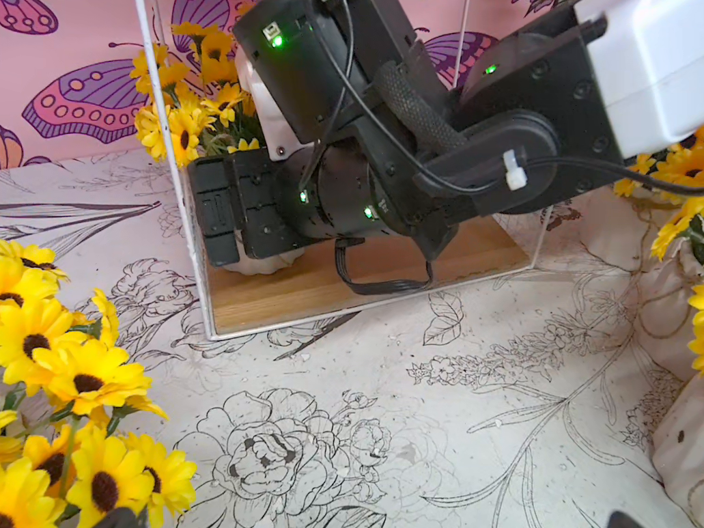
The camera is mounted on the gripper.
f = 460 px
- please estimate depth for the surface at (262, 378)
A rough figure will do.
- 34 cm.
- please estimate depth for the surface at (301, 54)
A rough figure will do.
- 20 cm.
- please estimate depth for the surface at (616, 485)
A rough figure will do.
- 28 cm.
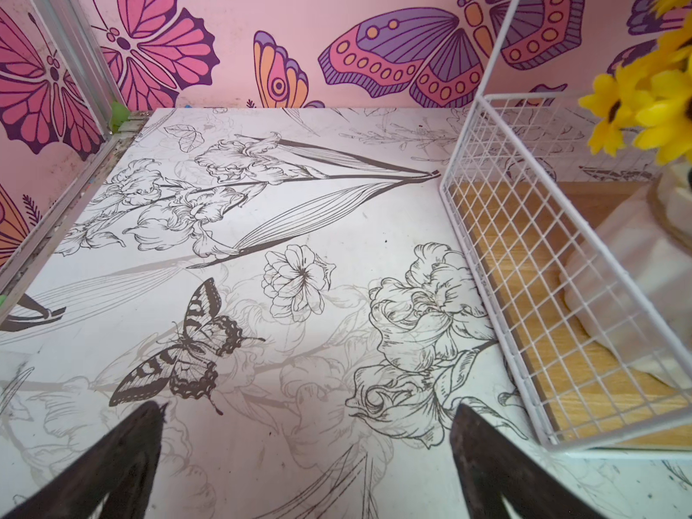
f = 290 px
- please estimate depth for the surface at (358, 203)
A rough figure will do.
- 27 cm.
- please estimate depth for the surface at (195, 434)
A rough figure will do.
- 15 cm.
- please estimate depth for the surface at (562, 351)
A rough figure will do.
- 19 cm.
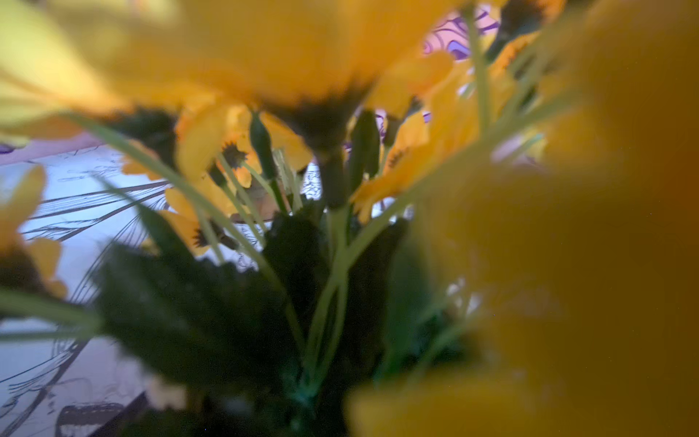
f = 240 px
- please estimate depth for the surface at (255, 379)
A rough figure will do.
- 7 cm.
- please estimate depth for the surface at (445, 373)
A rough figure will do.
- 6 cm.
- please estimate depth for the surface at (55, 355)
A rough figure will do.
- 13 cm.
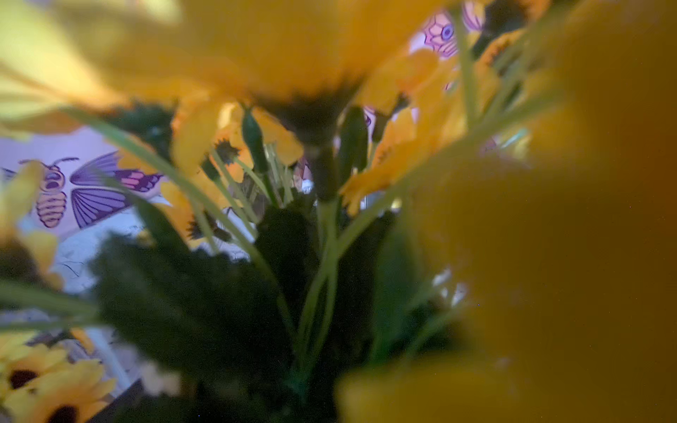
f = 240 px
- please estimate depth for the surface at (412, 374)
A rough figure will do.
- 8 cm.
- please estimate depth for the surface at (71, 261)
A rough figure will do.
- 34 cm.
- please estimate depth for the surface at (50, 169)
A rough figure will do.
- 35 cm.
